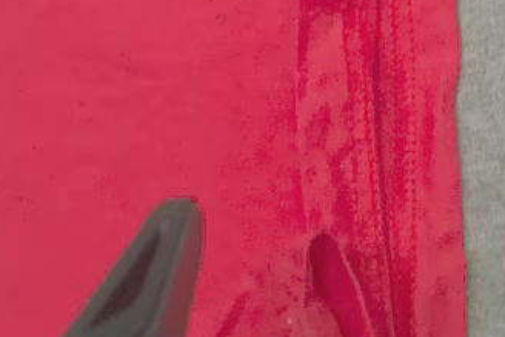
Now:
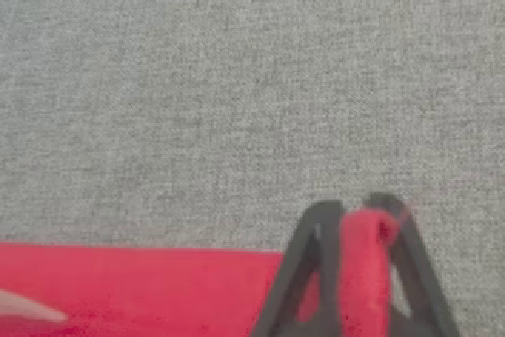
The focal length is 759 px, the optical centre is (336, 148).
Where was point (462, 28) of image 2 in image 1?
out of view
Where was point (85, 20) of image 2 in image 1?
out of view
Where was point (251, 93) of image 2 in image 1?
out of view
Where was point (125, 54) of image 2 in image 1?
out of view
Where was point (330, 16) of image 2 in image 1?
out of view
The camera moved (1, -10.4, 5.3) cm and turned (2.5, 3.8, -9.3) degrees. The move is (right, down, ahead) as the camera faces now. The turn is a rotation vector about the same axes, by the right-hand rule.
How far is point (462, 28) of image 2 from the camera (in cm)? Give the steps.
Match in image 1: out of view, so can't triangulate
Depth ≈ 18.6 cm
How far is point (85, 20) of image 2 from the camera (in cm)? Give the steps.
Match in image 1: out of view, so can't triangulate
Depth ≈ 21.8 cm
